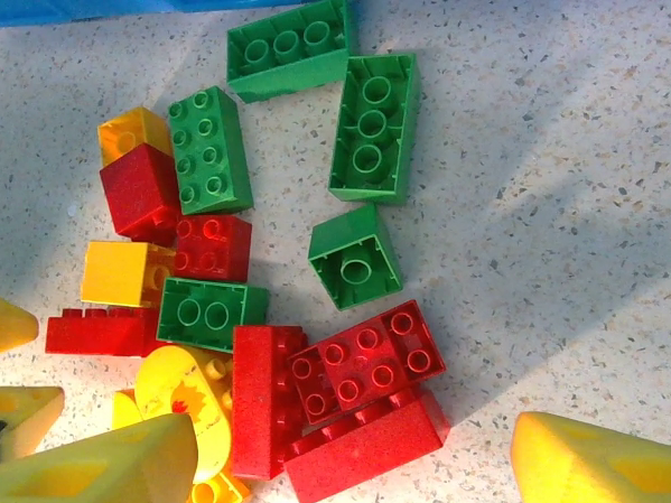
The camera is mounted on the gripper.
Input: Suppose a hand presses on the camera-view left side of the green lego at 208,154 and shoves it sideways; will the green lego at 208,154 go away from the gripper or toward the gripper?
1: toward the gripper 2: away from the gripper
Output: 1
Input: If you slide a sheet of paper up over the printed photo from its bottom edge, which of the green lego at 208,154 or the red lego at 403,426 gets hidden first?
1: the red lego 2: the green lego
Output: 1
Input: The small green plastic brick at 351,254 is not as close as the green lego at 208,154 to which side edge of the photo, right or left?
1: right 2: left
Output: 2
